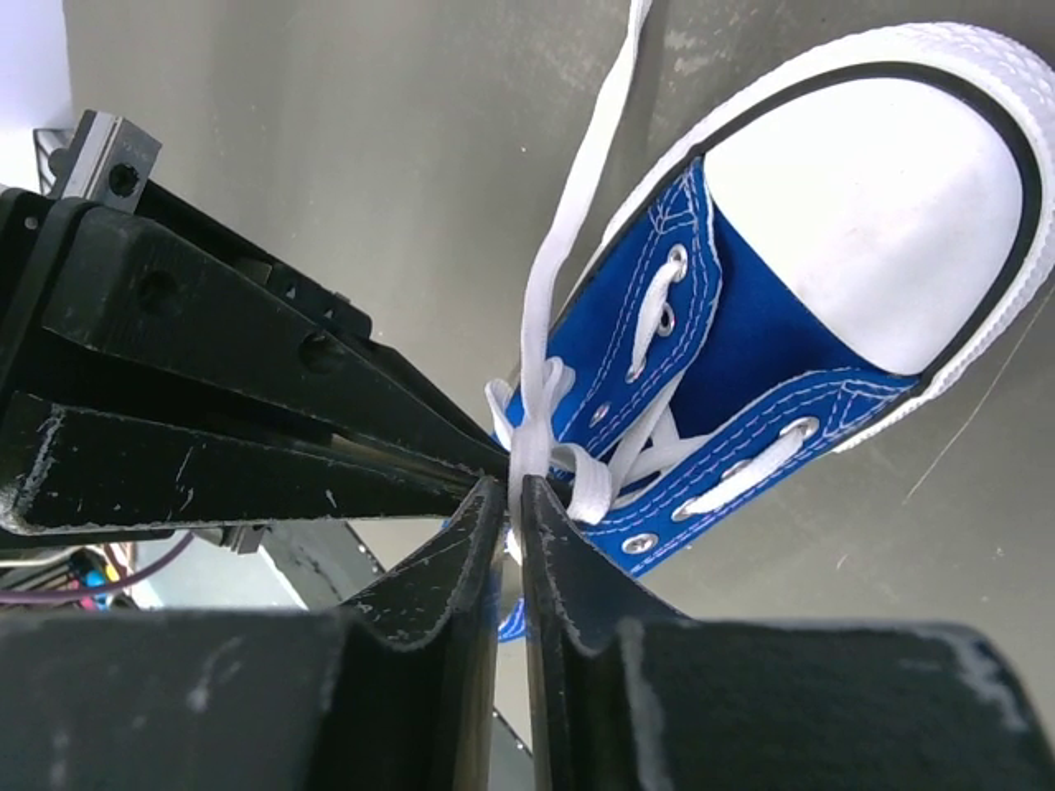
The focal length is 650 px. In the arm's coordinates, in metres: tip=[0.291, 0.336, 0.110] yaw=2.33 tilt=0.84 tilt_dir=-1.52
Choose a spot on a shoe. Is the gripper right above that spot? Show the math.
Shoe: at (792, 346)
Spot straight below the gripper: (614, 431)
Error right in the picture ≈ 0.042 m
Error up in the picture ≈ 0.032 m
Picture right, in the arm's axes = (cos(yaw), sin(yaw)) = (cos(2.33), sin(2.33)) = (-0.688, 0.725)
Picture up, in the arm's axes = (-sin(yaw), cos(yaw)) = (-0.725, -0.688)
Move = error right × picture right + error up × picture up = 0.042 × (-0.688, 0.725) + 0.032 × (-0.725, -0.688) = (-0.052, 0.008) m
Target = tip + move = (0.291, 0.336) + (-0.052, 0.008) = (0.239, 0.344) m
Distance to move = √((-0.052)² + 0.008²) = 0.053 m
Lined up (within 0.02 m)? 0.053 ≥ 0.02, so no
